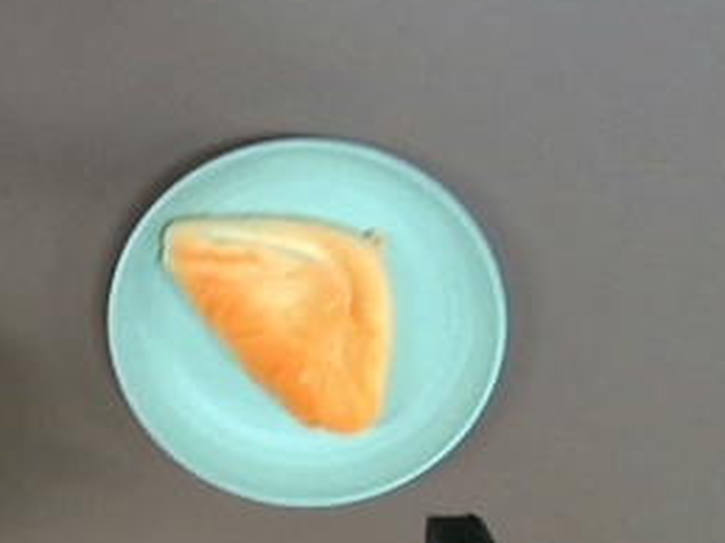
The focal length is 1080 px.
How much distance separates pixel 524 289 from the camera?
22.87 inches

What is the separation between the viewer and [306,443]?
59.1 cm

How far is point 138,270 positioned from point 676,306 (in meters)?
0.276

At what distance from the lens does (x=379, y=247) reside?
55.8 centimetres

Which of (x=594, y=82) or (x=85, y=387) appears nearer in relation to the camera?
(x=594, y=82)

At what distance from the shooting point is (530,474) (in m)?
0.620

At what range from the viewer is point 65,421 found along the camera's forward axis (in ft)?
1.946

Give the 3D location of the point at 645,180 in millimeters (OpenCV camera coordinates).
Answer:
(138, -47, 565)

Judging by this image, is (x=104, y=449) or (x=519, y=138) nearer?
(x=519, y=138)

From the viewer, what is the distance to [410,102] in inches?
21.31

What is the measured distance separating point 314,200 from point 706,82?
7.81 inches

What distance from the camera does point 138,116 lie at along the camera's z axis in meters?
0.534

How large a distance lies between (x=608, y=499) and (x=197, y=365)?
234 millimetres

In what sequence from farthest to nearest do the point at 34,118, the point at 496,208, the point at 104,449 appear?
the point at 104,449 > the point at 496,208 > the point at 34,118

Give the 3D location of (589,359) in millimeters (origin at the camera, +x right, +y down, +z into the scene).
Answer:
(115, 44, 598)

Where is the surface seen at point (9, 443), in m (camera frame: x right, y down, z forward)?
(-0.197, 0.097, 0.596)

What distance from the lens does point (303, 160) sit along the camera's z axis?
1.774ft

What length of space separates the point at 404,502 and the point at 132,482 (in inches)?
5.91

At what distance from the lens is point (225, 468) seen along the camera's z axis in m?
0.590

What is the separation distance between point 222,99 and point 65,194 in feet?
0.317

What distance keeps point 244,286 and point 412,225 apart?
9.2cm

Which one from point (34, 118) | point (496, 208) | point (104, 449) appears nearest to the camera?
point (34, 118)

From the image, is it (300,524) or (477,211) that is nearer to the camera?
(477,211)
